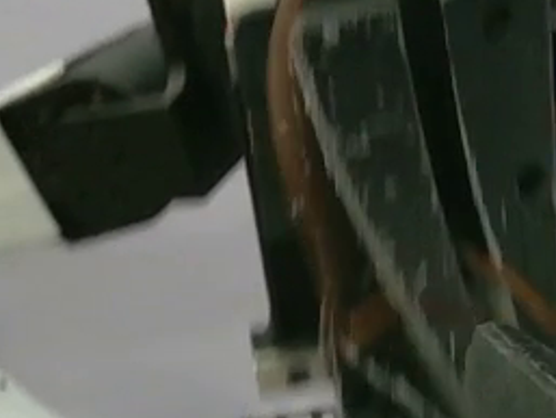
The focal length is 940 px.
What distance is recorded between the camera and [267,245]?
8.55 inches

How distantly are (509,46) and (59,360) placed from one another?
0.649m

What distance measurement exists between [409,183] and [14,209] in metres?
0.205

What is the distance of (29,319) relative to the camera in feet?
2.474

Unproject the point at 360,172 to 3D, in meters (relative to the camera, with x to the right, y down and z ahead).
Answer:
(0.016, -0.007, 0.180)

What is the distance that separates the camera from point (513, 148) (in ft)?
0.593

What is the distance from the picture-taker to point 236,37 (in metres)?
0.192

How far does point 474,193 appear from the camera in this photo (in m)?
0.179

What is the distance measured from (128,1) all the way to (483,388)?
21.18 inches

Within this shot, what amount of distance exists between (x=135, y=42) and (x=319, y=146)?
14.2 centimetres

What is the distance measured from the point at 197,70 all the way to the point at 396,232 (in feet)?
0.429

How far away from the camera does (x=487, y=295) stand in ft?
0.572

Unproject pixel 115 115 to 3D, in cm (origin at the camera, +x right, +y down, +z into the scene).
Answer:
(-5.1, -2.9, 29.4)

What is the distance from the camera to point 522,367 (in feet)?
0.408

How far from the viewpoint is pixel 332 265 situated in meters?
0.200

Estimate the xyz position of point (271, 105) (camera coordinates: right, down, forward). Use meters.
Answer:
(-0.001, -0.022, 0.195)

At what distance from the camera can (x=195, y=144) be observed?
0.293 metres
